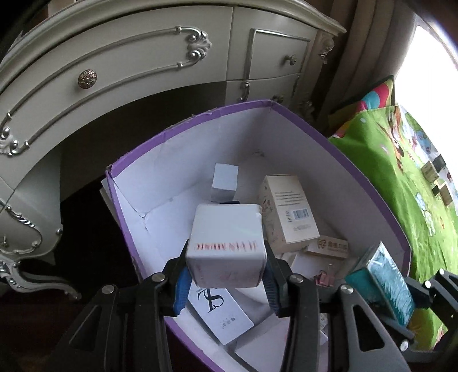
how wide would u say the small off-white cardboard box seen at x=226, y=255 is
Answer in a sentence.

I'd put it at 41 mm.

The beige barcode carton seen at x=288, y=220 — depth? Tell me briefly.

Maybe 202 mm.

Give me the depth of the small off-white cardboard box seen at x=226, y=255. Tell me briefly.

Approximately 86 mm.

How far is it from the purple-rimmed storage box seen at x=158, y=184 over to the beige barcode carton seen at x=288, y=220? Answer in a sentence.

I'd say 175 mm.

